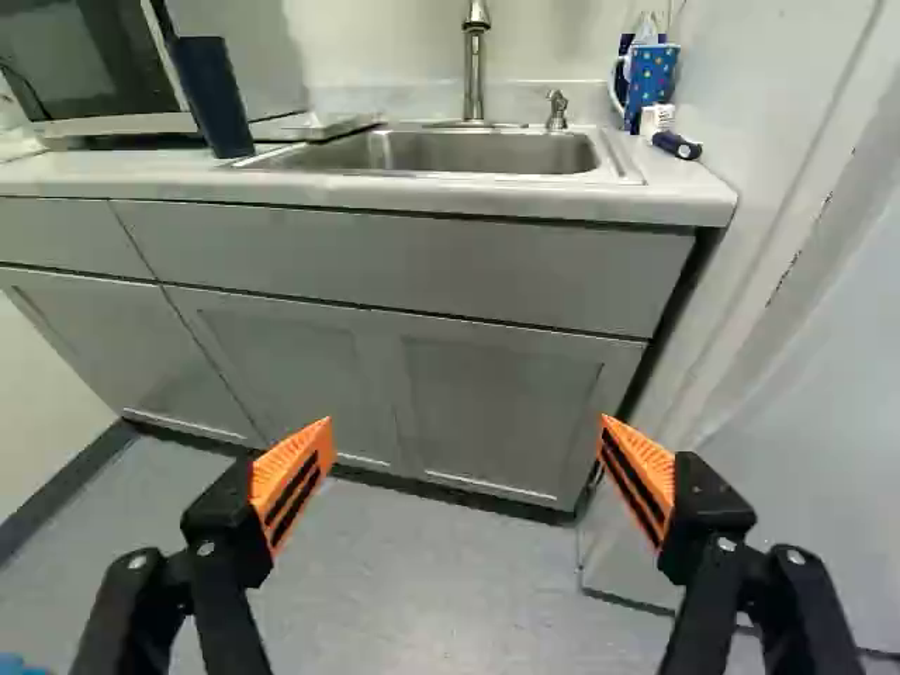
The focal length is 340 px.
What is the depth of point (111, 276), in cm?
70.1
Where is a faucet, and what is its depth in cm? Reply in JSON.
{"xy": [473, 63], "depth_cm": 71.7}
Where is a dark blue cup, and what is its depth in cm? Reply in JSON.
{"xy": [213, 100], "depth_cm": 53.6}
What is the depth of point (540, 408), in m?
0.642
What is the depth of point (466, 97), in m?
0.780
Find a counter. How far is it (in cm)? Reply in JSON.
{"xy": [149, 173], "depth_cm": 53.6}
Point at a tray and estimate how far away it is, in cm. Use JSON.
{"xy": [317, 127], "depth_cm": 69.1}
